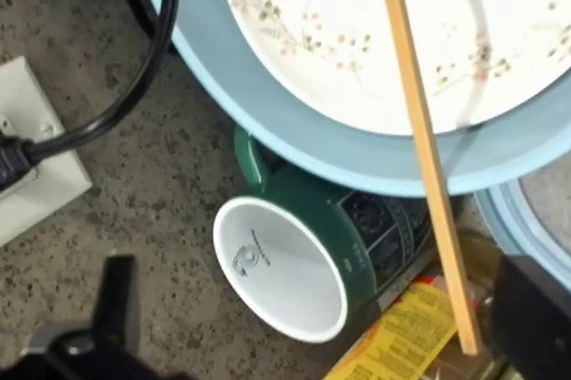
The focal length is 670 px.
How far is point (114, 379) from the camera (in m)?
0.106
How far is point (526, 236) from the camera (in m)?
0.349
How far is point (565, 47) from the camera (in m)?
0.225
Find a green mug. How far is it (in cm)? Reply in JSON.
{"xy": [318, 242], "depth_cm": 31.6}
